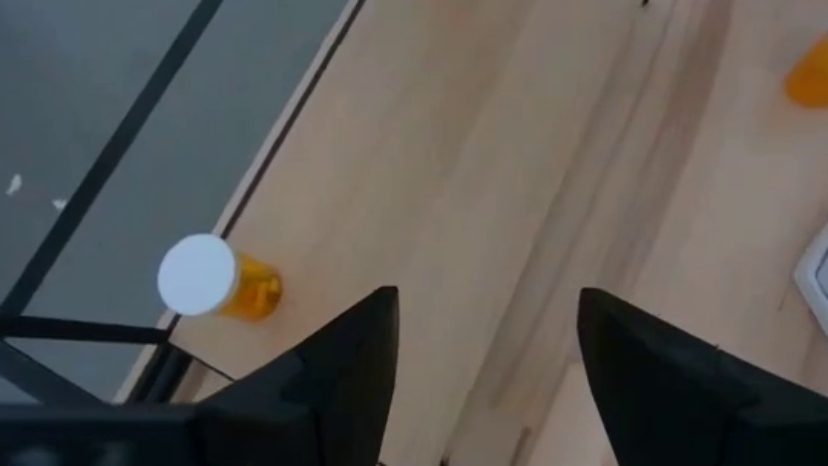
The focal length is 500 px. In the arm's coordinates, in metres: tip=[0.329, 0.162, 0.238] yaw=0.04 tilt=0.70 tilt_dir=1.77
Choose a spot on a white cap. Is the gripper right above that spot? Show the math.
White cap: pixel (198, 267)
Where the gripper would land: (518, 377)
Offset right in the picture ≈ -0.167 m
Offset up in the picture ≈ 0.052 m
Picture right, in the arm's axes = (cos(yaw), sin(yaw)) = (cos(0.04), sin(0.04)) = (0.999, 0.040)
Picture up, in the arm's axes = (-sin(yaw), cos(yaw)) = (-0.040, 0.999)
Move = offset right * picture right + offset up * picture up = -0.167 * (0.999, 0.040) + 0.052 * (-0.040, 0.999) = (-0.169, 0.045) m
New position = tip + move = (0.329, 0.162) + (-0.169, 0.045) = (0.160, 0.207) m
Distance to move = sqrt((-0.169)^2 + 0.045^2) = 0.175 m
Lined up (within 0.02 m)? 0.175 >= 0.02, so no
